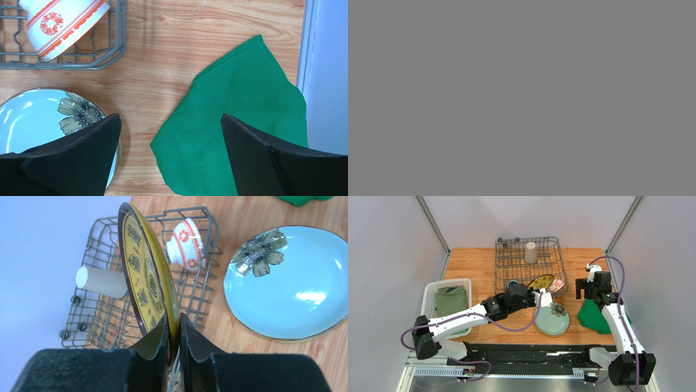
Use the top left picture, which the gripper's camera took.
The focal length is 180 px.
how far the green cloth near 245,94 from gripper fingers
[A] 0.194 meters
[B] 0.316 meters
[A]
